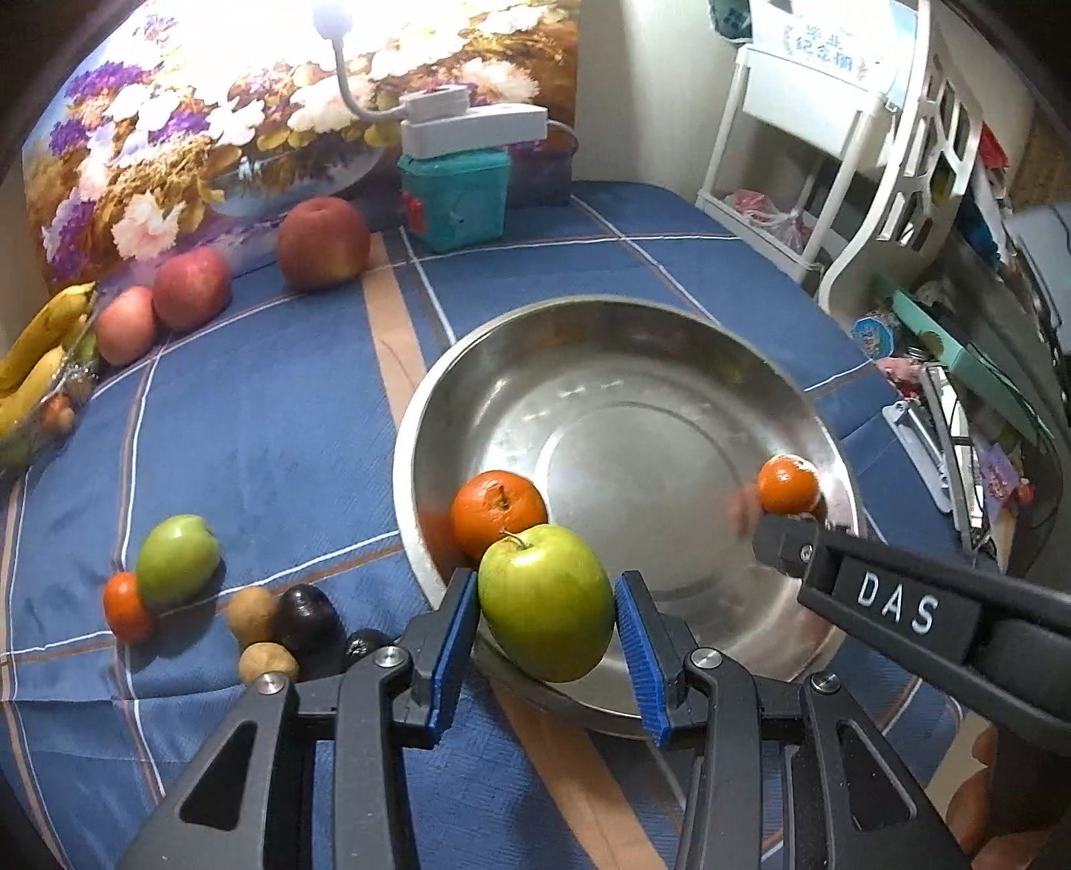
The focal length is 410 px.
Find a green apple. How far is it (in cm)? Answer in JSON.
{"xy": [544, 587], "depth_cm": 10.1}
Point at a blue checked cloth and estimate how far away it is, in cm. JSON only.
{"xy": [258, 424], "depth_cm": 19.3}
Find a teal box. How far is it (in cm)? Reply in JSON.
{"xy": [455, 195], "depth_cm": 26.2}
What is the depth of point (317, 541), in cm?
16.8
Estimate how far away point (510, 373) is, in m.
0.219
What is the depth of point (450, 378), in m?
0.190
